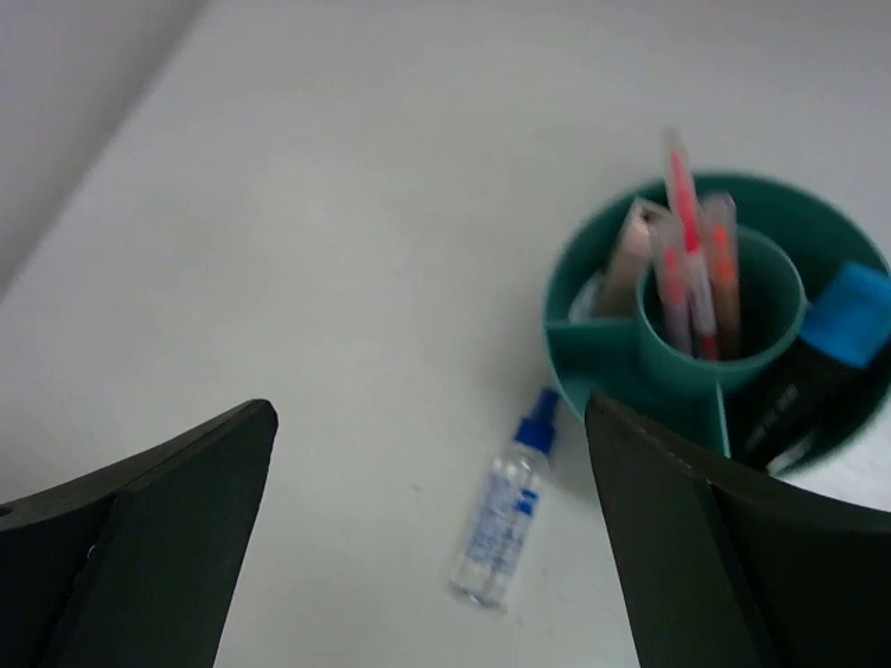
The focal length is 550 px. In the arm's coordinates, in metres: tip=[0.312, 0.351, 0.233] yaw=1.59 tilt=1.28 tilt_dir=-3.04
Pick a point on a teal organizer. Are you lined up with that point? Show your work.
Teal organizer: at (574, 365)
Spot straight below the gripper: (530, 489)
Gap right in the picture: about 0.032 m
Gap up in the picture: about 0.060 m
Picture right, in the arm's axes = (cos(yaw), sin(yaw)) = (cos(1.59), sin(1.59)) = (-0.019, 1.000)
Picture up, in the arm's axes = (-sin(yaw), cos(yaw)) = (-1.000, -0.019)
Move = gap right * picture right + gap up * picture up = 0.032 * (-0.019, 1.000) + 0.060 * (-1.000, -0.019) = (-0.061, 0.031) m
Goal = tip + move = (0.312, 0.351) + (-0.061, 0.031) = (0.251, 0.382) m
Length of the move = sqrt((-0.061)^2 + 0.031^2) = 0.068 m
Lined up (within 0.02 m)? 0.068 >= 0.02, so no
